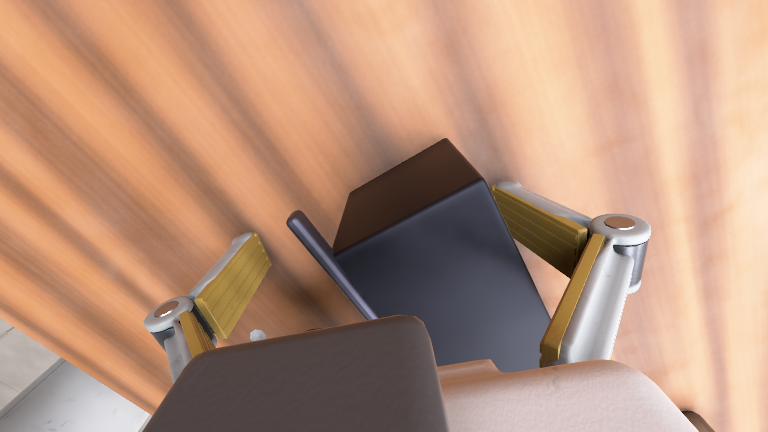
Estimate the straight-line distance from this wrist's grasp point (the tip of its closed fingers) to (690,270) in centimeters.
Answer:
19.5

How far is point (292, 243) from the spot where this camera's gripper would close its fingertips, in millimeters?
55

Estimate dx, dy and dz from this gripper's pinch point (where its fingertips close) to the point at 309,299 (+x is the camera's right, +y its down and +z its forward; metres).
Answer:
(-0.048, 0.051, 0.023)

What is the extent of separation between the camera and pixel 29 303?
0.656 feet

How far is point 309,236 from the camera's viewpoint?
0.096 metres

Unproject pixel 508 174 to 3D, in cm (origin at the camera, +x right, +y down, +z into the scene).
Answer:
(6.6, -2.2, 15.6)

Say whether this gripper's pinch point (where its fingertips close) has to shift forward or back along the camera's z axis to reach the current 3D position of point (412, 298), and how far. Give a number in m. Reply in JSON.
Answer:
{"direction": "back", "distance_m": 0.062}

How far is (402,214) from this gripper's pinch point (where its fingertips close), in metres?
0.074

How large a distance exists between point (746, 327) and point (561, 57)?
23.7 centimetres

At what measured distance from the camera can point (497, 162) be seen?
15.3 centimetres

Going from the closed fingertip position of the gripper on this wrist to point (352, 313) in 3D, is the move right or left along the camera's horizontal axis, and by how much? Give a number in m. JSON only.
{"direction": "left", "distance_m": 0.020}

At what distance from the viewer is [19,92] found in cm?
14.1

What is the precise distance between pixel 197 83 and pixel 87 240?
0.412ft

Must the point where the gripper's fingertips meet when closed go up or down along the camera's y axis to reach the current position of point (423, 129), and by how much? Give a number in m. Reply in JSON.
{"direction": "up", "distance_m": 0.048}

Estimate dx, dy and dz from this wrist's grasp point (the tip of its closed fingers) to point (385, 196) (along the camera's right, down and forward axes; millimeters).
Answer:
(3, -13, -49)

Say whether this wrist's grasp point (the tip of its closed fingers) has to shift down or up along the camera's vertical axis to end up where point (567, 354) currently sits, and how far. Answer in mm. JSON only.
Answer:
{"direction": "down", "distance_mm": 28}

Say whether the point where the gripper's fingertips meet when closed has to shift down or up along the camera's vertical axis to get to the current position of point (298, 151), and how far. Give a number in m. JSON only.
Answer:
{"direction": "up", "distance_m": 0.038}

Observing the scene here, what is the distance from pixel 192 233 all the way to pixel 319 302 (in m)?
0.088

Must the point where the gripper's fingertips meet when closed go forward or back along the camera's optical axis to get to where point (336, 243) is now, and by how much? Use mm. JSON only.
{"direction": "back", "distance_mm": 62}

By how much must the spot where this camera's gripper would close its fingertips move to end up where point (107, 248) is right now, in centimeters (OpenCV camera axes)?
(-16.7, 1.6, 0.7)
